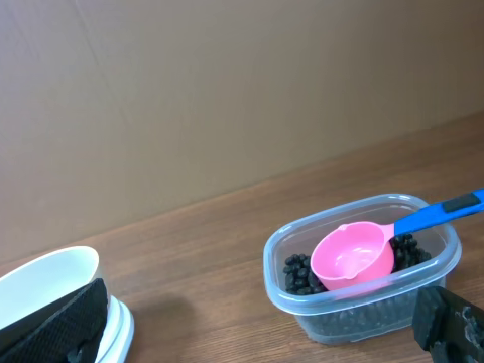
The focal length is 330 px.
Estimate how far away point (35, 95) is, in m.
0.554
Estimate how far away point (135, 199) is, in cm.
64.3
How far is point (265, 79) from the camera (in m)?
0.564
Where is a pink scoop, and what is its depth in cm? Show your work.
Pixel: (353, 256)
Opposite edges: (311, 264), (389, 244)
Size in the image = √((389 - 311)² + (264 - 244)²) = 81 px
True size ≈ 7.2 cm
Distance from the camera = focal length × true size / size in the image = 330 × 7.2 / 81 = 29.3 cm
